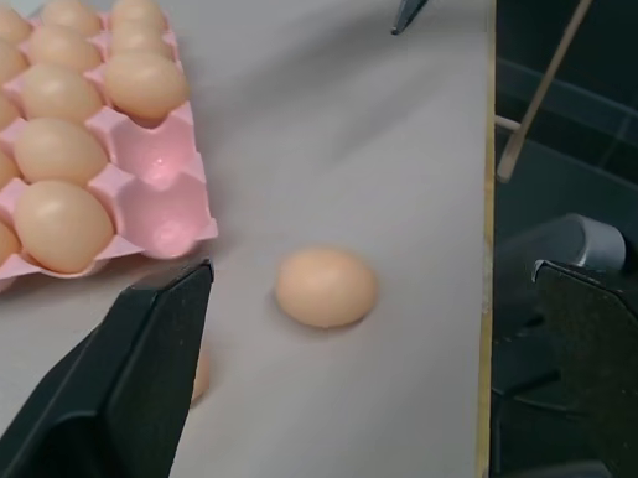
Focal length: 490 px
Query: How far is pixel (x=72, y=258) from where the picture was taken?
Result: 0.221 metres.
Query: How much distance separates the camera from pixel (x=321, y=104)?
Result: 0.346 metres.
Query: Let me know the depth of the carton near (x=166, y=187).
Result: 0.260 metres.
